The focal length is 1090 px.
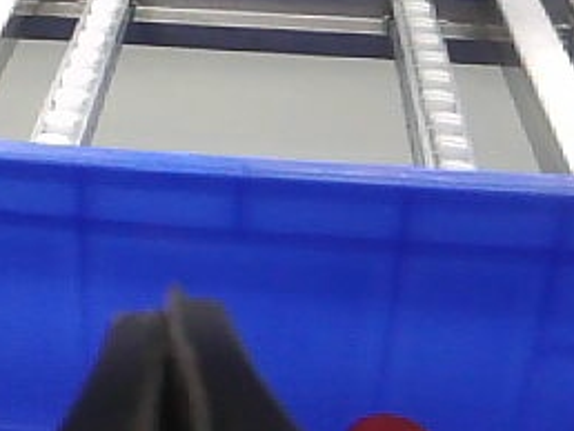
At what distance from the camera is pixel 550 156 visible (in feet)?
2.734

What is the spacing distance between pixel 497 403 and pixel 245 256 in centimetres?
14.0

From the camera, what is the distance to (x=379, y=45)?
1140 mm

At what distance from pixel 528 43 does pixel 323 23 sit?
0.790 feet

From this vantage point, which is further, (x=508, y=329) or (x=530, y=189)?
(x=508, y=329)

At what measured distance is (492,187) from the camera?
0.476 metres

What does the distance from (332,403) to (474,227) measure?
0.115 m

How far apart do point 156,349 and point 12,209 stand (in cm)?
39.2

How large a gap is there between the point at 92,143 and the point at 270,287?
0.435 meters

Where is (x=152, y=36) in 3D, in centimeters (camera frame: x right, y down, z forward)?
(-14.0, -18.7, 113.4)

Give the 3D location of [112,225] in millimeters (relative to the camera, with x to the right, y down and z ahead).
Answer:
(-77, 5, 482)

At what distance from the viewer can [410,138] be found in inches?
35.68

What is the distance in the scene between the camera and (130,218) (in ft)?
1.576

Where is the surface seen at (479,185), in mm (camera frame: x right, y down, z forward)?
(80, -13, 476)

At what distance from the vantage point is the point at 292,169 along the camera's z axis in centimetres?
47.4

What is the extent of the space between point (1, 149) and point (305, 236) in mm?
139

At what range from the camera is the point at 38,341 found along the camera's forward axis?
520 millimetres

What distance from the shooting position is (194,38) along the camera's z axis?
113.7 cm

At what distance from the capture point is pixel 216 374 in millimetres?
98
